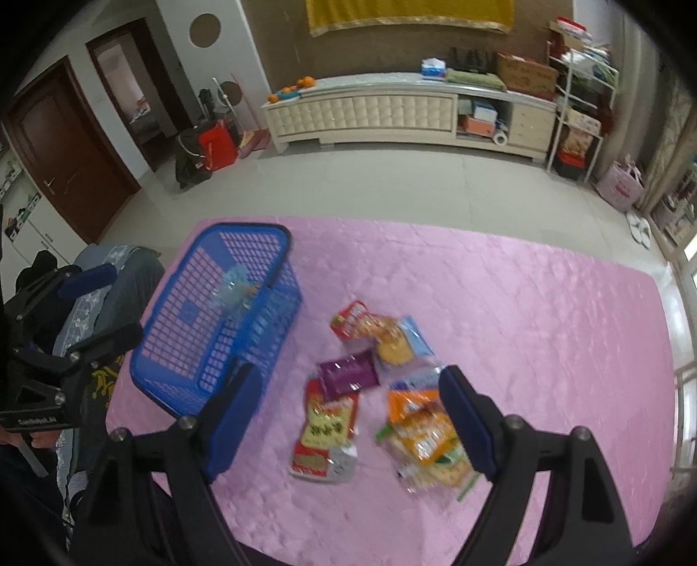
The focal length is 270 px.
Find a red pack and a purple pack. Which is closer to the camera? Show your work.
Red pack: pixel (327, 431), depth ≈ 29.2 cm
Purple pack: pixel (349, 370), depth ≈ 33.3 cm
Compare the depths: 29.2 < 33.3
Answer: red pack
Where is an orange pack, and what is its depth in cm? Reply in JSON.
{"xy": [427, 440], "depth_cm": 25.2}
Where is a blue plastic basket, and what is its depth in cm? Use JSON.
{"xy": [174, 348], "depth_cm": 33.1}
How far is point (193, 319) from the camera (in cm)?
36.4
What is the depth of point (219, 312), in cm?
41.3
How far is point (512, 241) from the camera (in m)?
0.399
